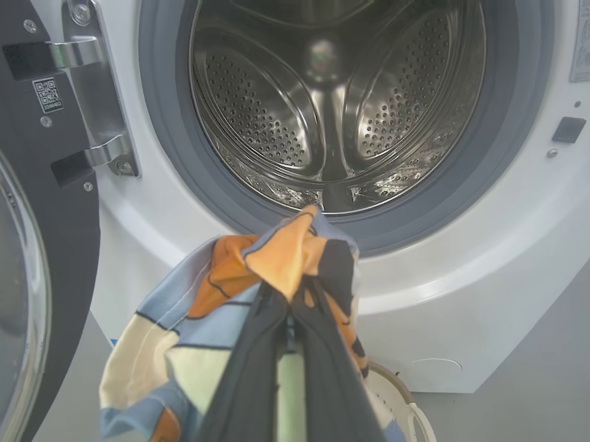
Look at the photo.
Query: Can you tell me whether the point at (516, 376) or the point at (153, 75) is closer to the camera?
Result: The point at (153, 75)
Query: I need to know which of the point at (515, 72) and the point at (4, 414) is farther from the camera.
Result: The point at (515, 72)
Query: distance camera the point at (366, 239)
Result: 13.2 inches
